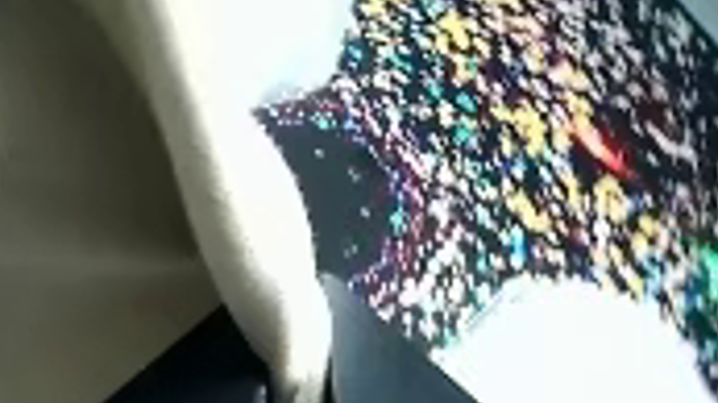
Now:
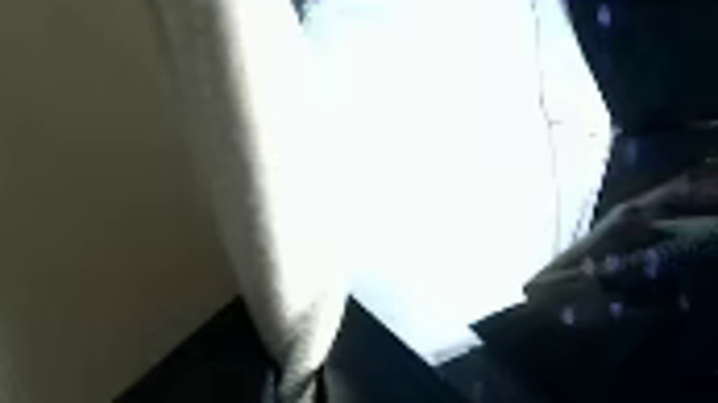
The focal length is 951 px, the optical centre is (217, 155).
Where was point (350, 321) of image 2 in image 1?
on the gripper
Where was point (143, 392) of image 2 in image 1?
on the gripper
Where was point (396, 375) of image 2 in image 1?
on the gripper
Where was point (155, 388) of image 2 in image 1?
on the gripper
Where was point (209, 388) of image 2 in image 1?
on the gripper
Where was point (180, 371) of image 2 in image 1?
on the gripper
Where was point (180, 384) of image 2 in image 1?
on the gripper
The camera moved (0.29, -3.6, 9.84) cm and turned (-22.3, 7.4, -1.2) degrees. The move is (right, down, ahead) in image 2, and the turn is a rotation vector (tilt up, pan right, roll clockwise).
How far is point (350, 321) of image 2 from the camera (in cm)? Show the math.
In image 1: it moves with the camera, so can't triangulate
Depth ≈ 14.1 cm
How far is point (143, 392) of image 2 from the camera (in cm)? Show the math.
In image 1: it moves with the camera, so can't triangulate
Depth ≈ 11.6 cm
